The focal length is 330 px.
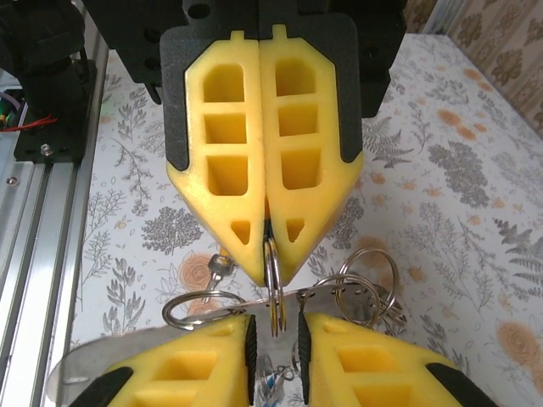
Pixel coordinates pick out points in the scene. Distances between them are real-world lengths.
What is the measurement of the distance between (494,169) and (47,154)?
0.610m

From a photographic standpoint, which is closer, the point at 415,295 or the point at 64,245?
the point at 64,245

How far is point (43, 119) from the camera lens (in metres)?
0.402

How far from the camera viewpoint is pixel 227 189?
99 millimetres

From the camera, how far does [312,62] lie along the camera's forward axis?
86mm

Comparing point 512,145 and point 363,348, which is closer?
point 363,348

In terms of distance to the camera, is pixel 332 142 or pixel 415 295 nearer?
pixel 332 142

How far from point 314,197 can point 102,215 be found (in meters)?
0.337

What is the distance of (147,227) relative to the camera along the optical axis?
0.358 metres

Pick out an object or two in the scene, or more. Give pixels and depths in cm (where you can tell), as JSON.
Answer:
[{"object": "small silver key", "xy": [219, 268], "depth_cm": 34.0}, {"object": "flat metal strip", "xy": [339, 292]}, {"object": "keyring", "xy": [273, 297]}]

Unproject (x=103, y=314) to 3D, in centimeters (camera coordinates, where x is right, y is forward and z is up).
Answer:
(-15.5, 30.0, -10.1)

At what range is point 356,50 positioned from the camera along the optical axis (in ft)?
0.285

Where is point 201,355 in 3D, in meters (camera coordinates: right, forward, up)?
(-0.016, 0.071, -0.033)

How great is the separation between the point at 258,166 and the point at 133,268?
0.949ft

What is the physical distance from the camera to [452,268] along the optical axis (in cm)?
38.5

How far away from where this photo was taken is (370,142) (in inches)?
19.40

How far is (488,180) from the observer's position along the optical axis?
0.484 m

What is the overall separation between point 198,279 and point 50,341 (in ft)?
0.442
